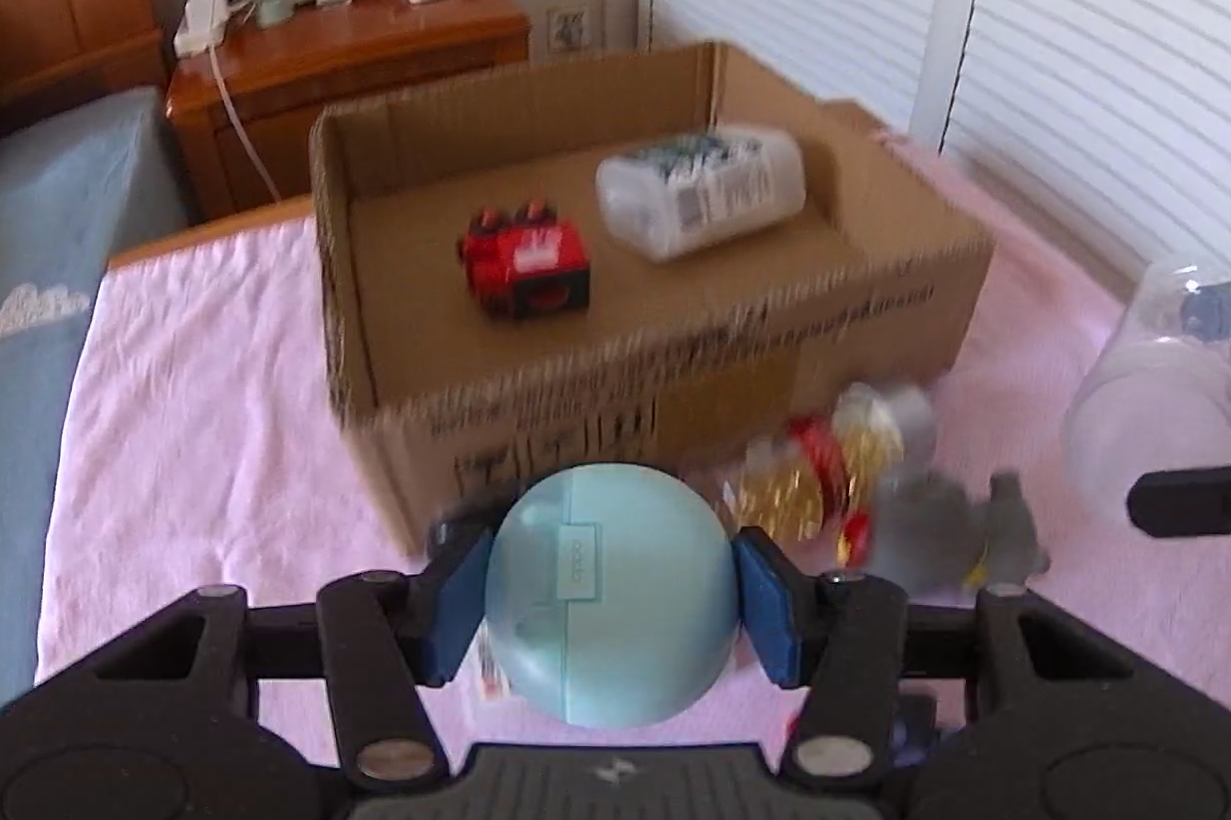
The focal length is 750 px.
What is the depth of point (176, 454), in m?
0.290
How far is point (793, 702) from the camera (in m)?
0.218
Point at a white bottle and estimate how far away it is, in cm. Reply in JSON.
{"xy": [675, 197], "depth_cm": 31.9}
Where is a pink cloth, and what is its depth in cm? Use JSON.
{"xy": [204, 458], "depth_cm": 28.8}
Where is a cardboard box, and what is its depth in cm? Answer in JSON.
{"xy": [686, 359], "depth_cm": 23.6}
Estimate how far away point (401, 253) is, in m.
0.368
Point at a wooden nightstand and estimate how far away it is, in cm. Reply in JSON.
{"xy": [287, 71], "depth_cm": 78.8}
